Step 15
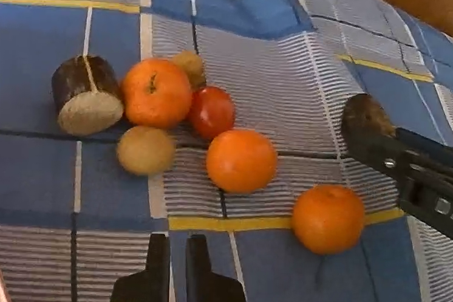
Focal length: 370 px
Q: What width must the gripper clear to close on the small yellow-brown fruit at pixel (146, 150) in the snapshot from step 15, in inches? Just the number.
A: 1.1
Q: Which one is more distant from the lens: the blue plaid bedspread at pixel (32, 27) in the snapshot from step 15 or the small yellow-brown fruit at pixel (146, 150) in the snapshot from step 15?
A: blue plaid bedspread
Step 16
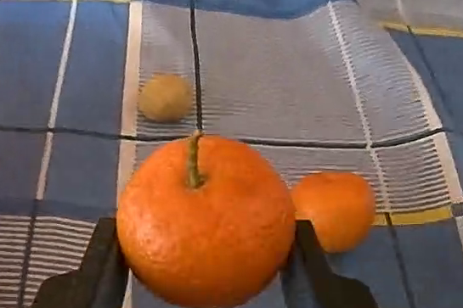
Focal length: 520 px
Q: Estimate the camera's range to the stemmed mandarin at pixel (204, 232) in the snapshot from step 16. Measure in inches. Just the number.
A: 3.8
